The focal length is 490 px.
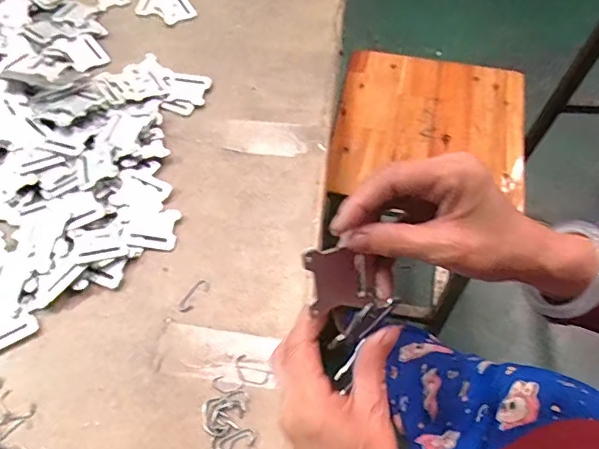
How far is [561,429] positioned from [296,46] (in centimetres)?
51.8

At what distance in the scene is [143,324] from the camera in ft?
1.52

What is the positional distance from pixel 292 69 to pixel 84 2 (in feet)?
0.99

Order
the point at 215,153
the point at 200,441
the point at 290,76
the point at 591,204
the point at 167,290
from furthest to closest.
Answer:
the point at 591,204, the point at 290,76, the point at 215,153, the point at 167,290, the point at 200,441

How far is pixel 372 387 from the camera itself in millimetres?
297

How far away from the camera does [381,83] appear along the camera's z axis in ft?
2.65

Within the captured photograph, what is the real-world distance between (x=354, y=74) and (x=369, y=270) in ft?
1.92

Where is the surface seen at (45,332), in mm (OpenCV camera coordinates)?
(-239, 102, 462)

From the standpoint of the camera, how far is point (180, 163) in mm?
546

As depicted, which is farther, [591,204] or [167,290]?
[591,204]

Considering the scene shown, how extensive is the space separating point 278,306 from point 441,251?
0.776 ft

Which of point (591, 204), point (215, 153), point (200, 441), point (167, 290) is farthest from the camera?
point (591, 204)

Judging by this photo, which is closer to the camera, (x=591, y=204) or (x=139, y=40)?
(x=139, y=40)

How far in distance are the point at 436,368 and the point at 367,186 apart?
19.77 inches

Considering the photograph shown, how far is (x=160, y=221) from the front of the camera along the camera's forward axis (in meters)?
0.51

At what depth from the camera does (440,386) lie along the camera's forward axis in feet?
2.16

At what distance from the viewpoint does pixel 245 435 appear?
0.42m

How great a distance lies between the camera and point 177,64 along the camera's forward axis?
61.5 centimetres

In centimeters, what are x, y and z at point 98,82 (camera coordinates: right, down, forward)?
(-23.8, -16.8, 58.2)

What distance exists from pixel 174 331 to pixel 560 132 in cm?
129.0

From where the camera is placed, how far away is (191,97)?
1.924 feet

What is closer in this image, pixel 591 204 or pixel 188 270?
pixel 188 270

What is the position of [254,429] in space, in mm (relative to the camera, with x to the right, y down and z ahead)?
(-38, 176, 420)
